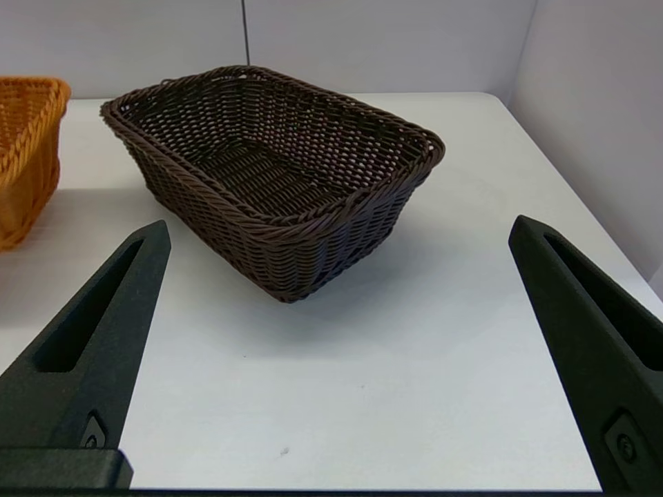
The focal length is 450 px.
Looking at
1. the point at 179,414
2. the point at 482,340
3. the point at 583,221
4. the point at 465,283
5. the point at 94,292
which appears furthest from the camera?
the point at 583,221

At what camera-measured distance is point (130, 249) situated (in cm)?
10.3

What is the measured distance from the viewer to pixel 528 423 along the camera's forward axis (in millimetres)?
285

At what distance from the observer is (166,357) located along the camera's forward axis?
31.6 centimetres

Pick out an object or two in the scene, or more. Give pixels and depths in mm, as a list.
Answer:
- dark brown basket [268,172]: 496 mm

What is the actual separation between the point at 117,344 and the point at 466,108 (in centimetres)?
69.0

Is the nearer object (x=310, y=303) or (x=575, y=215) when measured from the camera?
(x=310, y=303)

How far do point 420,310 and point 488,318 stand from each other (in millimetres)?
52

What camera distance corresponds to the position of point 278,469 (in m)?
0.256

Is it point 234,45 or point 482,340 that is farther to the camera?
point 234,45

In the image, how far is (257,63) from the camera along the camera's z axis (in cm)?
68.4

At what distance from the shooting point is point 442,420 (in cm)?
28.5

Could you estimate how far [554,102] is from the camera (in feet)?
1.992

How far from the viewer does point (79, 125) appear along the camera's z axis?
2.087 feet

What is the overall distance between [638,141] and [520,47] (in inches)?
12.05

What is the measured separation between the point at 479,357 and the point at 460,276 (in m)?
0.086

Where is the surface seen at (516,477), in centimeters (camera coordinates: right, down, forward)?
(10.4, 13.0, 25.9)

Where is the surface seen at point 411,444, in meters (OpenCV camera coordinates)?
(0.048, 0.118, 0.271)
